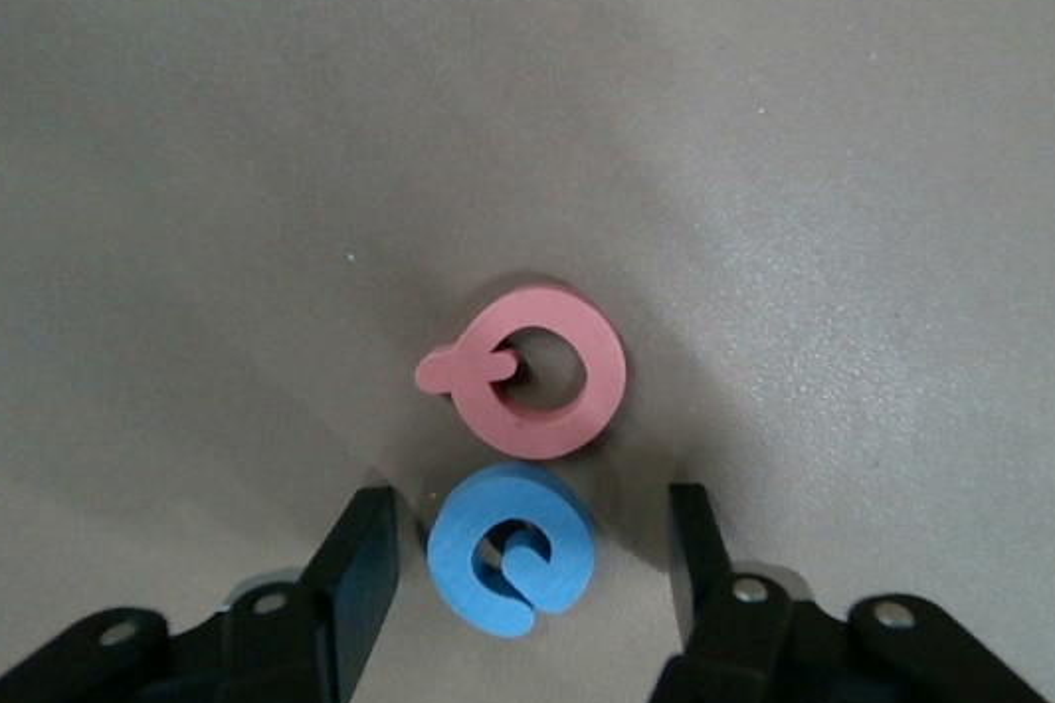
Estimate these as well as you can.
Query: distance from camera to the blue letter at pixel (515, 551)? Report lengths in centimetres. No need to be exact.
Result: approximately 15 cm
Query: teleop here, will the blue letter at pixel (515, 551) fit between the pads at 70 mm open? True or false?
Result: true
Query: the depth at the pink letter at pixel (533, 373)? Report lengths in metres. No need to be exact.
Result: approximately 0.15 m
